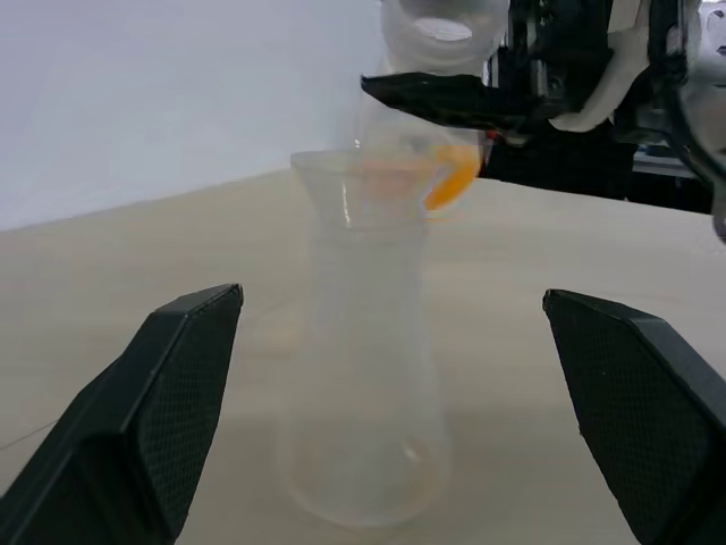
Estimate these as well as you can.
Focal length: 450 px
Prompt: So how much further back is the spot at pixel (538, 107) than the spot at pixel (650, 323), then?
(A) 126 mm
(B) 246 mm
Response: A

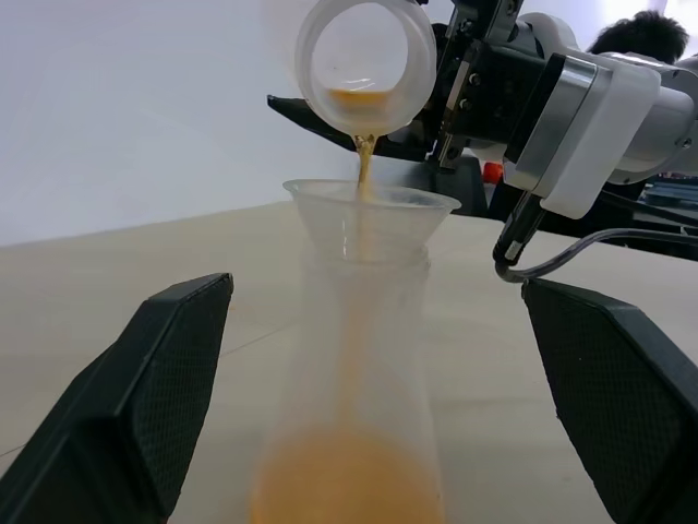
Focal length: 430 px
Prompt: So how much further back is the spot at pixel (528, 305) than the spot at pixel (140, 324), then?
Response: 32 mm.

